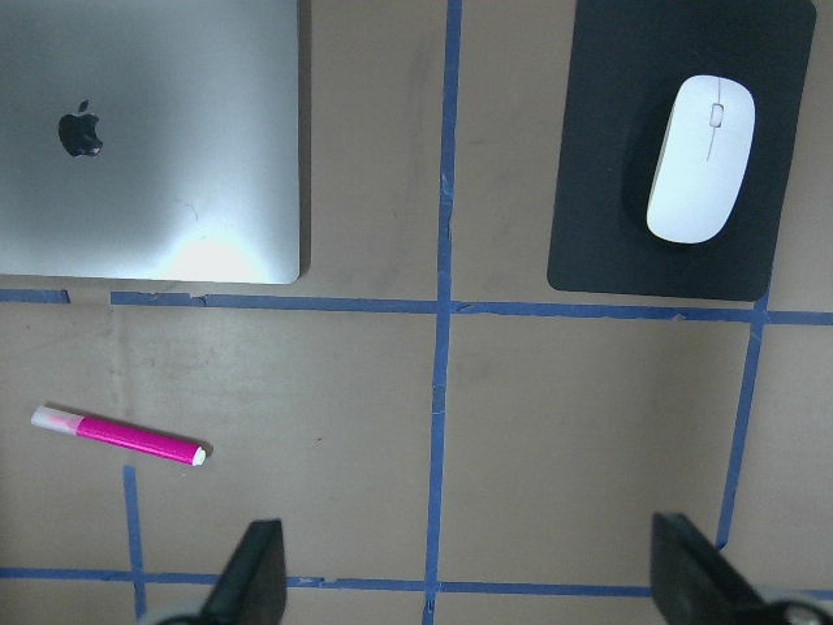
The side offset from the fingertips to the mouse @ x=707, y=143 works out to 18.1 centimeters right.
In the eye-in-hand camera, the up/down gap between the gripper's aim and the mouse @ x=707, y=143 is 14.9 centimeters up.
